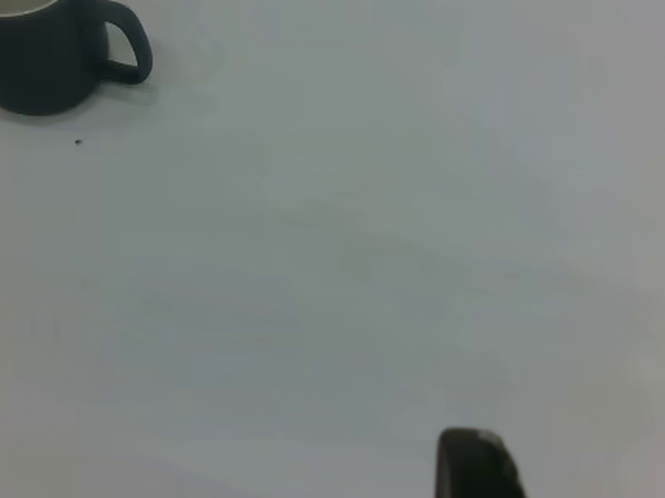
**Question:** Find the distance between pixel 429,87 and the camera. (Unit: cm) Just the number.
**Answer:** 60.6

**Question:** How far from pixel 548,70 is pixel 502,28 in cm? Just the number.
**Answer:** 4.5

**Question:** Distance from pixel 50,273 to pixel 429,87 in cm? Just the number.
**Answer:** 26.4

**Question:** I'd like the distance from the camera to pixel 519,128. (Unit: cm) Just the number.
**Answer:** 59.0

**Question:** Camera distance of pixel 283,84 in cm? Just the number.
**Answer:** 60.5

